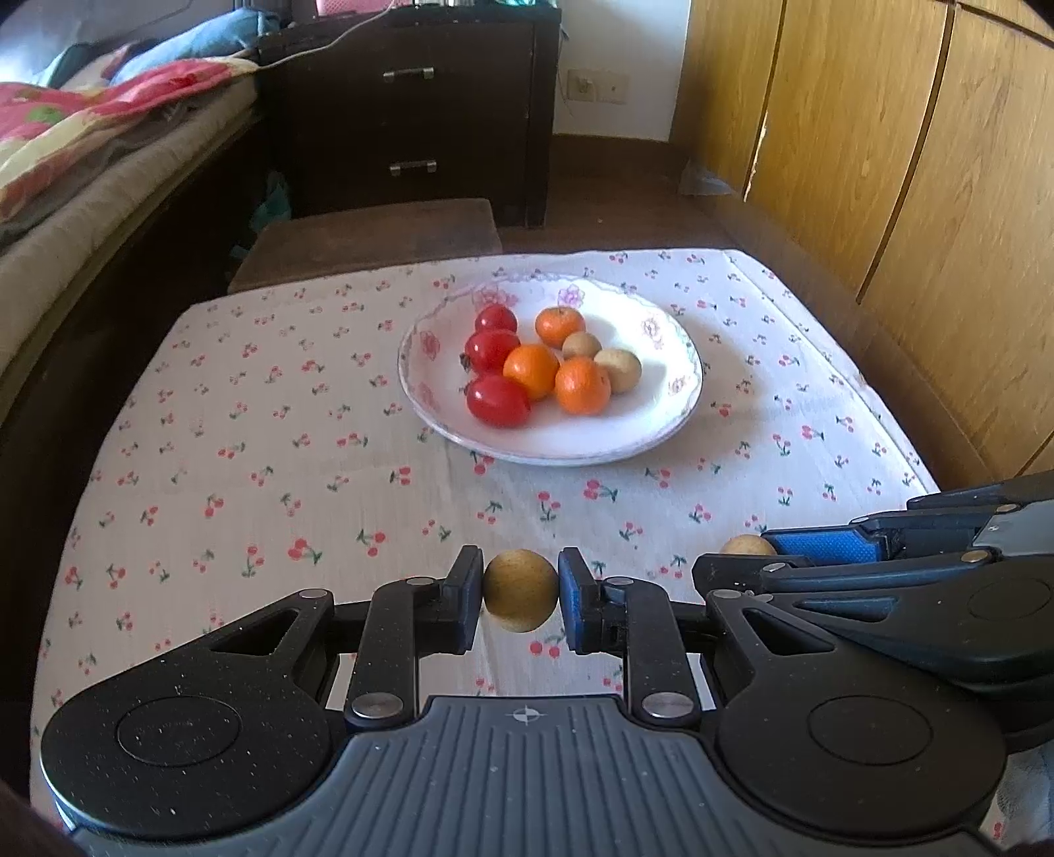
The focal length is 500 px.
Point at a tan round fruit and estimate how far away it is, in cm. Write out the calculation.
Position in the image: (520, 591)
Edges: (521, 549), (521, 632)
Apparent span = 632 - 549 = 83 px
Physical span ≈ 2.5 cm
Depth = focal length × physical span / apparent span = 500 × 2.5 / 83 = 15.1 cm
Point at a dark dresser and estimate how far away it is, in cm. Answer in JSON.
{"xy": [421, 113], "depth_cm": 75.8}
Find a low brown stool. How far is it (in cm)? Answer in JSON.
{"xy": [368, 238], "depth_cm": 46.2}
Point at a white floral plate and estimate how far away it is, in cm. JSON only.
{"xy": [666, 422], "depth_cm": 26.6}
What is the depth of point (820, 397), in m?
0.314
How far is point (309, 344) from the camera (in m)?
0.350
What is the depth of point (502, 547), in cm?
24.3
